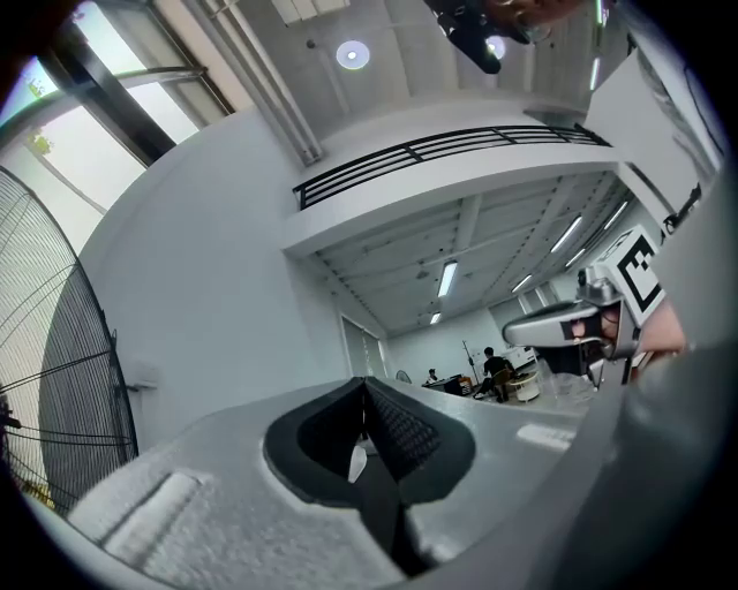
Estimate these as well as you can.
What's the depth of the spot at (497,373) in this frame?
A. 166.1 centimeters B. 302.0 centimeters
B
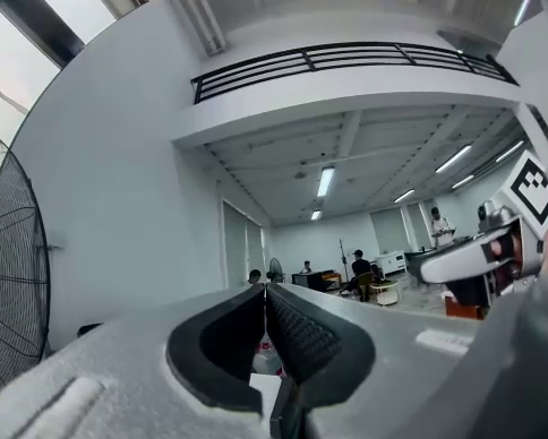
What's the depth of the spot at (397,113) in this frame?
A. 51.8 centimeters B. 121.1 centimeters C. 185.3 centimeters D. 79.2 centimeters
C
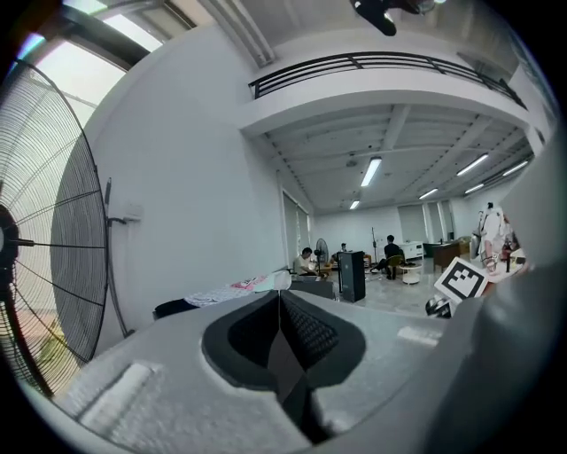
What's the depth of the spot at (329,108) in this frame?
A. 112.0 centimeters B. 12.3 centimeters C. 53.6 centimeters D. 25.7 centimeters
A
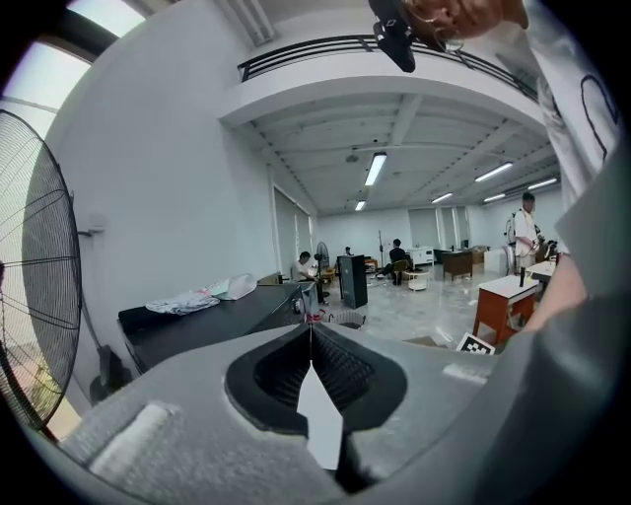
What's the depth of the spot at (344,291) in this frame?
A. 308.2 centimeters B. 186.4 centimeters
A
